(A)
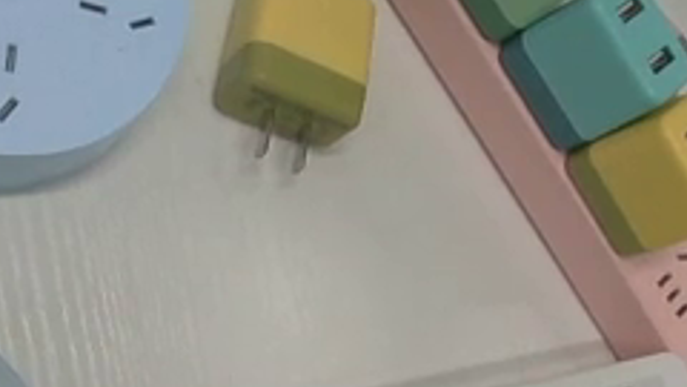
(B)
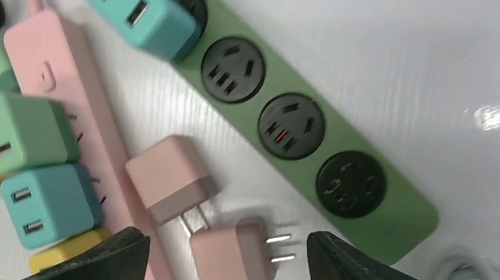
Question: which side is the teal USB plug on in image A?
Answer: right

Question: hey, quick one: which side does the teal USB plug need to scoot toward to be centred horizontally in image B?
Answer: right

